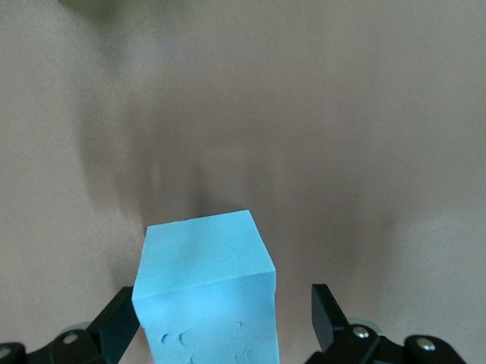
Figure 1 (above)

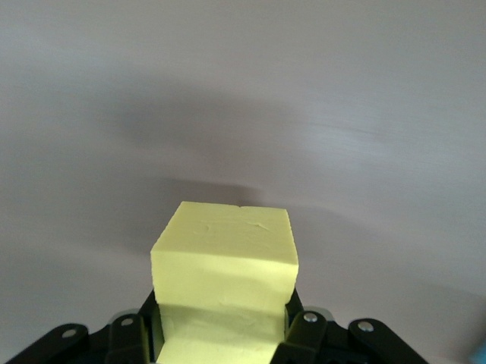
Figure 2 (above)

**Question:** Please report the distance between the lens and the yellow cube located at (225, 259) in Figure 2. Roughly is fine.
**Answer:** 117 mm

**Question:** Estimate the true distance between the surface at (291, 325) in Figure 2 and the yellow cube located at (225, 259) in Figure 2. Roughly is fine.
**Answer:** 38 mm

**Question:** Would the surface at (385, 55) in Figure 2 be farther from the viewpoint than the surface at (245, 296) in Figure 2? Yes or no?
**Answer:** yes

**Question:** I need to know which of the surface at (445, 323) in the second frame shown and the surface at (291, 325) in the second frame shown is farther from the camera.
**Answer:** the surface at (445, 323) in the second frame shown

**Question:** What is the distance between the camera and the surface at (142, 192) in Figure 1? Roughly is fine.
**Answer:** 158 mm

